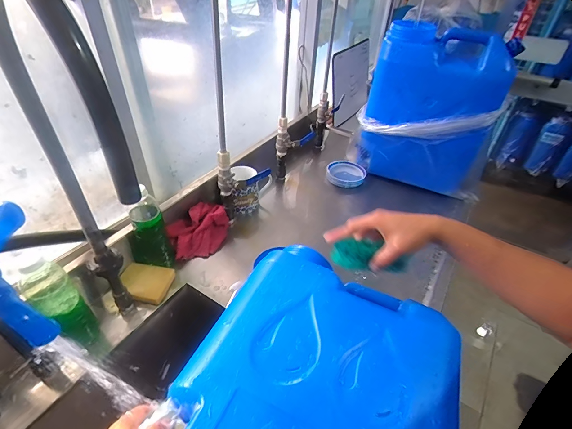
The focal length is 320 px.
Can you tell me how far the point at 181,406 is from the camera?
0.374 m

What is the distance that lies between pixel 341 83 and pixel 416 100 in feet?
1.776

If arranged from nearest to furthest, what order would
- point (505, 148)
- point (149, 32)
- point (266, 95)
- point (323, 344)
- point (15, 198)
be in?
point (323, 344), point (15, 198), point (266, 95), point (149, 32), point (505, 148)

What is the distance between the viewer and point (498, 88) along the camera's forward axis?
77.1 cm

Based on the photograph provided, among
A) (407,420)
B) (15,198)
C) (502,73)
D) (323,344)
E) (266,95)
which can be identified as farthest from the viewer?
(266,95)

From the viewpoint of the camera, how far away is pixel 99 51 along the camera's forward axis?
55.7 cm

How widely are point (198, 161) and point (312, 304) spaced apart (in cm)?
58.7

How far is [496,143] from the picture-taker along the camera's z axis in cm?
228.8

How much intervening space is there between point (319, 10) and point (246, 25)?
4.756 ft

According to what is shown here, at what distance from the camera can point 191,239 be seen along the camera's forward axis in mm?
730

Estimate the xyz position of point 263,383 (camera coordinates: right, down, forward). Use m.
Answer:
(-0.026, 0.192, 0.360)

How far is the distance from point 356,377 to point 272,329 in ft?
0.382

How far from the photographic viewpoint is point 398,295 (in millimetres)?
741

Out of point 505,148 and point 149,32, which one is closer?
point 149,32

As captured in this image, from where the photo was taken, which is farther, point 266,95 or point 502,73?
point 266,95

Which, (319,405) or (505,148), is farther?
(505,148)

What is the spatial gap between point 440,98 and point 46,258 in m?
0.977

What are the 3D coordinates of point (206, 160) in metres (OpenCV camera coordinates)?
(-0.227, -0.153, 0.902)

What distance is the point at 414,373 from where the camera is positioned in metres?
0.385

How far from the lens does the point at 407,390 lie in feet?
1.207

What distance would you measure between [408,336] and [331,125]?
1.015m

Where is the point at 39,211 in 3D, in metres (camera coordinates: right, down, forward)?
(-0.483, -0.007, 0.622)

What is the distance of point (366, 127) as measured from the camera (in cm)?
93.4
